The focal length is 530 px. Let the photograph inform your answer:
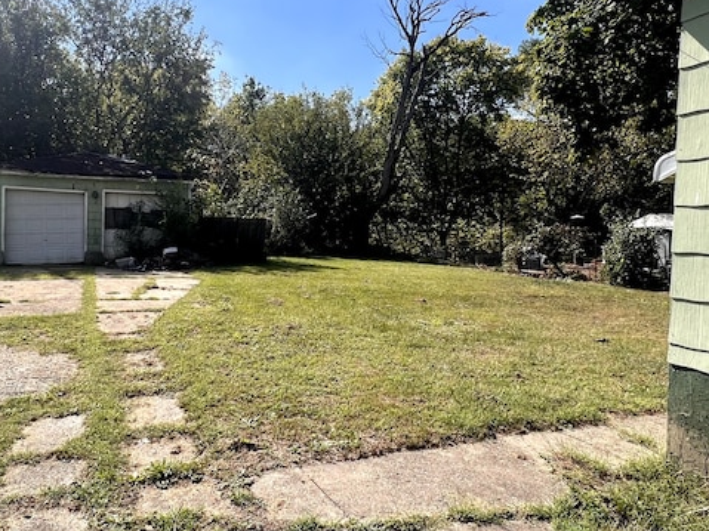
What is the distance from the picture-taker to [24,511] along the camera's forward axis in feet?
7.11

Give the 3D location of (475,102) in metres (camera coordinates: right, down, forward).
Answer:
(4.89, -6.64, 21.72)

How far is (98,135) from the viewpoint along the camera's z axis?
19.1 meters

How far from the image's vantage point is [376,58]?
21066 mm

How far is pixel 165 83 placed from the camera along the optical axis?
19.8 m

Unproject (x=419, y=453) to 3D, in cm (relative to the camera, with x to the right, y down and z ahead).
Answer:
(34, 100, 294)

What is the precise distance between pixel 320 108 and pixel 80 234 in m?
10.1

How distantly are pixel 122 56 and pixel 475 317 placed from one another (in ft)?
61.7

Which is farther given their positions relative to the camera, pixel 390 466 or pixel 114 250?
pixel 114 250

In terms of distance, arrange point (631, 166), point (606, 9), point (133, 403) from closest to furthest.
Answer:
point (133, 403)
point (606, 9)
point (631, 166)

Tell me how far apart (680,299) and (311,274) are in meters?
8.77

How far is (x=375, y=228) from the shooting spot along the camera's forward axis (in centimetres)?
2093

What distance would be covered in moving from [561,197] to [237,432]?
59.4 feet

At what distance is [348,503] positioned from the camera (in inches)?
94.0

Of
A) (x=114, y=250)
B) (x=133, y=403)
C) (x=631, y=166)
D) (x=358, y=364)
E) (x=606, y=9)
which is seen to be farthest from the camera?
(x=631, y=166)

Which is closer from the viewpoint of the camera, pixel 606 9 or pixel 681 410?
pixel 681 410

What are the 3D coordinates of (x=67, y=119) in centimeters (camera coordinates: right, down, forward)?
(-973, -496, 1695)

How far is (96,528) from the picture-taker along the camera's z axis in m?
2.08

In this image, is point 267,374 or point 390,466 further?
point 267,374

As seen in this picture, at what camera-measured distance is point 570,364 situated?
4.86 m

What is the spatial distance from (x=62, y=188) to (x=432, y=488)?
40.0 feet

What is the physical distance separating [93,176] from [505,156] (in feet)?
52.0

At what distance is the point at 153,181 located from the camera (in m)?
12.8
